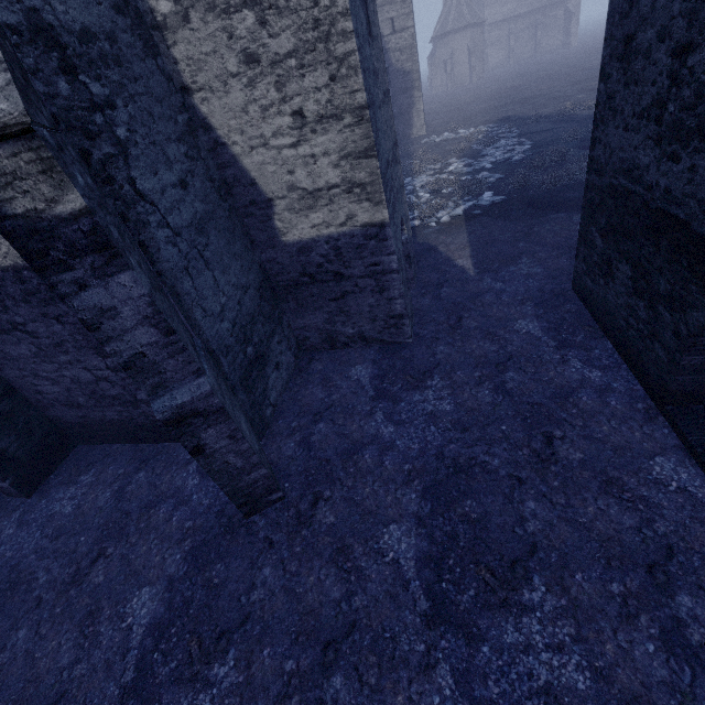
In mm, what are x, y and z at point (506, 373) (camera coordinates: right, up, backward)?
(2600, -363, -5965)

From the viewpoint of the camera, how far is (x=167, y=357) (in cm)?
361

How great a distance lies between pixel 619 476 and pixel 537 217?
8708 millimetres

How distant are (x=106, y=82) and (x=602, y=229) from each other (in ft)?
23.1

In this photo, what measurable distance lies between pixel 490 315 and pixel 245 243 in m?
5.03

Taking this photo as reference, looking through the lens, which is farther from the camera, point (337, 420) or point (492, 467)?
point (337, 420)

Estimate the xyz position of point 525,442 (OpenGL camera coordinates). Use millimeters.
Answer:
(2405, -1245, -4887)

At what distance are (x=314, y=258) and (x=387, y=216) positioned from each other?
1527 mm

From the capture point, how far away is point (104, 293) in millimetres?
3100

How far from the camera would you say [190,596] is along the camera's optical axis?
4383 mm

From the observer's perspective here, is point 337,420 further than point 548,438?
Yes

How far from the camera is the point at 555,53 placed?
6153cm

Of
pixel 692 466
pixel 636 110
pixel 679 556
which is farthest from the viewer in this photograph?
pixel 636 110

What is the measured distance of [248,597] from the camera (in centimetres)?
420

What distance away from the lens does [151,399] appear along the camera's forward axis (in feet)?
12.1

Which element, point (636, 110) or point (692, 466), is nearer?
point (692, 466)

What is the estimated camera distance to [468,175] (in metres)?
15.7

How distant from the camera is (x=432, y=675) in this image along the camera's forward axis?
129 inches

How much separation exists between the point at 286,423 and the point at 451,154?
19.7 metres

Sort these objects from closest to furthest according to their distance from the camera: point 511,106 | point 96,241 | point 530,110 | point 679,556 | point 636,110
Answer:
point 96,241
point 679,556
point 636,110
point 530,110
point 511,106

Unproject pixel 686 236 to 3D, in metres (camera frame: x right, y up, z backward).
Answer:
(3.57, 1.24, -3.76)

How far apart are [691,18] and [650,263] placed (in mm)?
2410

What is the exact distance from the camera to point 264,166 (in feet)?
18.3
